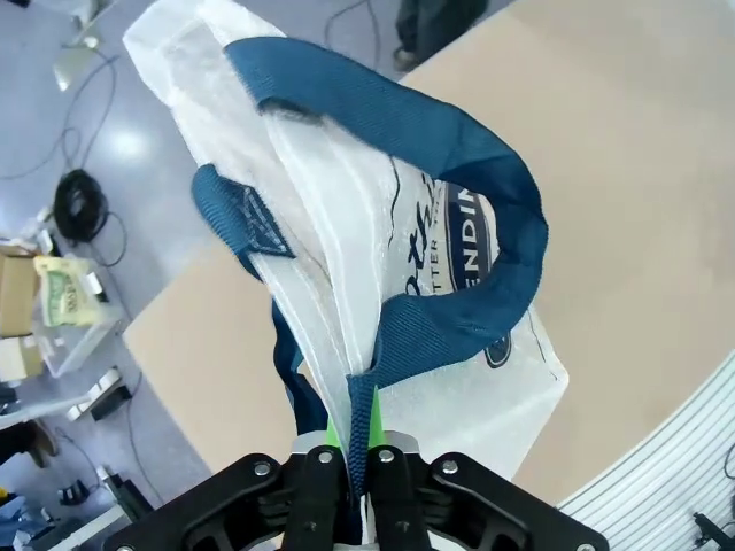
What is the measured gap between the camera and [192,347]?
1.908 feet

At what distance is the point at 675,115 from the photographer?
1.423ft

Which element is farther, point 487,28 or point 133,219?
point 133,219

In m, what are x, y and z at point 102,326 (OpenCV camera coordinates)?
(-1.130, 0.193, 1.526)

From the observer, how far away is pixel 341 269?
113mm

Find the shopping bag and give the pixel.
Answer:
(379,241)

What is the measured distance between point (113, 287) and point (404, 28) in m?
1.517

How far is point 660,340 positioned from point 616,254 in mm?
135

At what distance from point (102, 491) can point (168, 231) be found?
4.867ft

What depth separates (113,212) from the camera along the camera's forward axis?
1.554 m

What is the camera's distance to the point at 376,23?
1328mm

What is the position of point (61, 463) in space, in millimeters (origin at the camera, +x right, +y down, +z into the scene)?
(-1762, 1048, 1770)

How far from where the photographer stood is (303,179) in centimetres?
11.0

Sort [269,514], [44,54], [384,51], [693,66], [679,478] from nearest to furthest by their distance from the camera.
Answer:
[269,514]
[693,66]
[679,478]
[384,51]
[44,54]

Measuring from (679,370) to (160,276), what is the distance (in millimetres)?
1660

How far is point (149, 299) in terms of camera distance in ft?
5.055

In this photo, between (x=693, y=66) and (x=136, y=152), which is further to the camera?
(x=136, y=152)

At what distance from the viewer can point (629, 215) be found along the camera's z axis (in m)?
0.459
